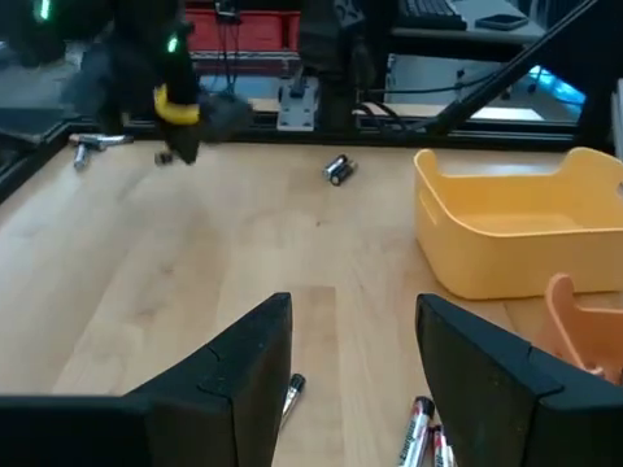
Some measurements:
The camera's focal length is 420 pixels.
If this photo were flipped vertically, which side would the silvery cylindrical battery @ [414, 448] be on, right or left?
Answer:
Right.
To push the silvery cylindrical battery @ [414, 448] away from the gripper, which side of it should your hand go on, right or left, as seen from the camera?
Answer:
Left.
